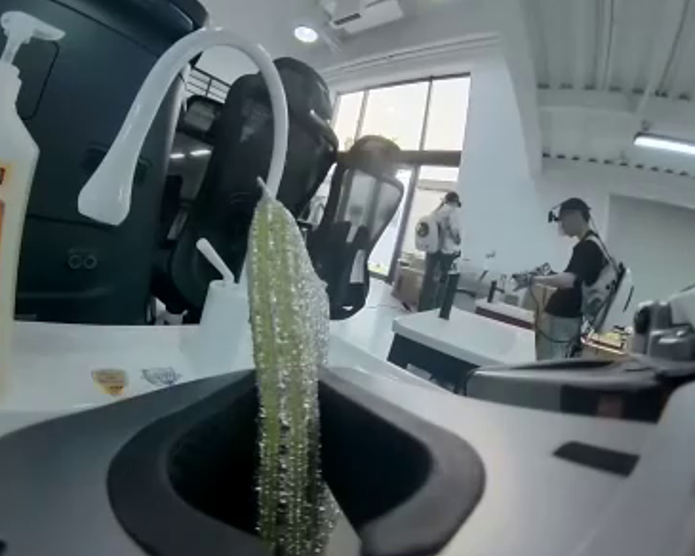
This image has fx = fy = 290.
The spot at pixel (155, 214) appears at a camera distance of 43.9cm.
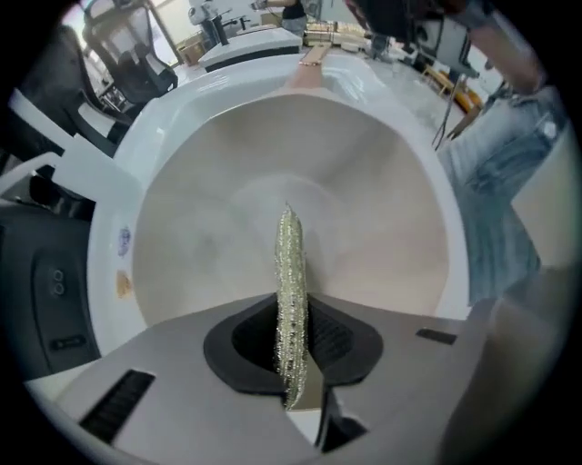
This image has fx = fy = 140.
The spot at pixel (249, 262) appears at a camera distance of 17.9cm.
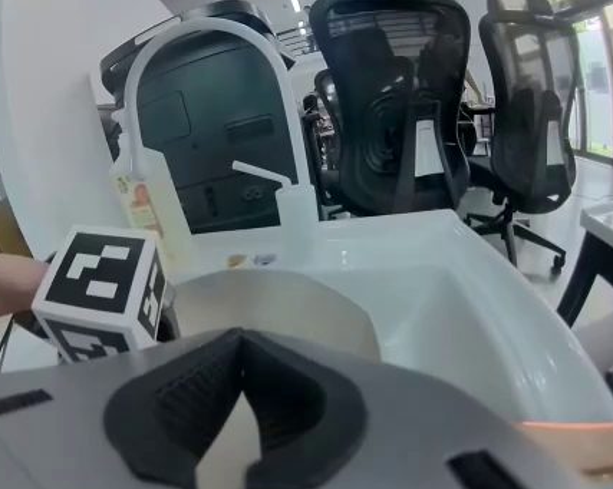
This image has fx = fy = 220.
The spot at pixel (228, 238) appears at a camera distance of 40.6cm.
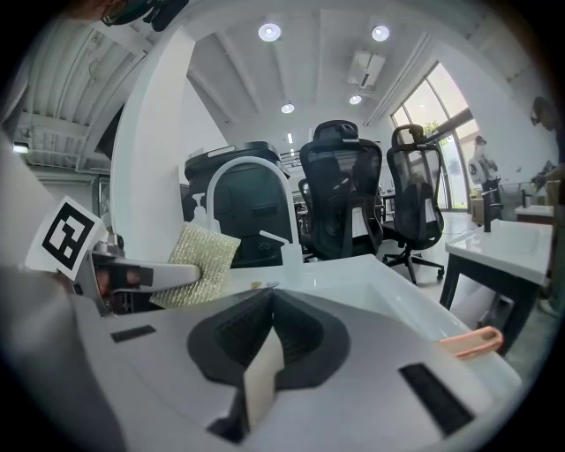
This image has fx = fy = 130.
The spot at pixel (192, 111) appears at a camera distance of 159.4cm.
